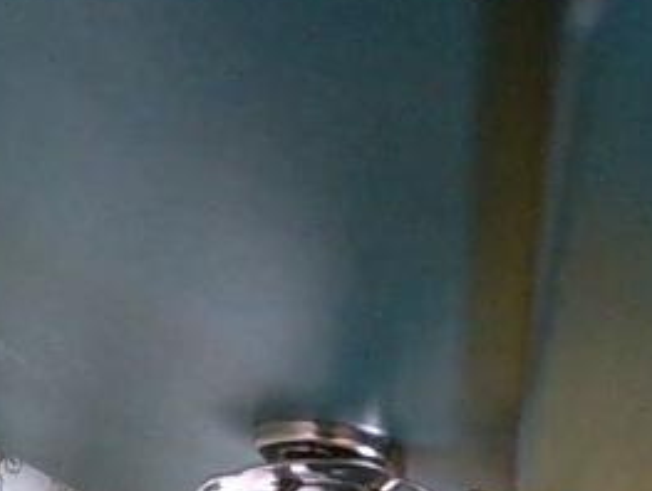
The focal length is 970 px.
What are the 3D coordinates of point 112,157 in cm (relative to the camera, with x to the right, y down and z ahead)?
(-1.1, -0.4, 4.9)

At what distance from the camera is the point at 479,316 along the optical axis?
0.060 metres

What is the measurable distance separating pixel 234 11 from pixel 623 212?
22 millimetres

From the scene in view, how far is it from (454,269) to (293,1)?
0.072ft

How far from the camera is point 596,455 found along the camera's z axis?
80 millimetres

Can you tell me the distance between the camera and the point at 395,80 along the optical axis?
0.136ft

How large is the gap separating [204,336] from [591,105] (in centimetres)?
3.6

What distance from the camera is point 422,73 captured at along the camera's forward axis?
0.041 meters

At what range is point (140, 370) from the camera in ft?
0.251

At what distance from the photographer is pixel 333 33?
0.039 m

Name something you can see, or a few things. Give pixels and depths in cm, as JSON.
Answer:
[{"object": "box hasp", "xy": [328, 442], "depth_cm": 8.3}]

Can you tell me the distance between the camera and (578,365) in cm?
6.5

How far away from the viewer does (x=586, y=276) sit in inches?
2.13

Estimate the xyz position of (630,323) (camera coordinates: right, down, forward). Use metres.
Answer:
(0.019, 0.005, 0.059)

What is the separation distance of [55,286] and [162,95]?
0.025m
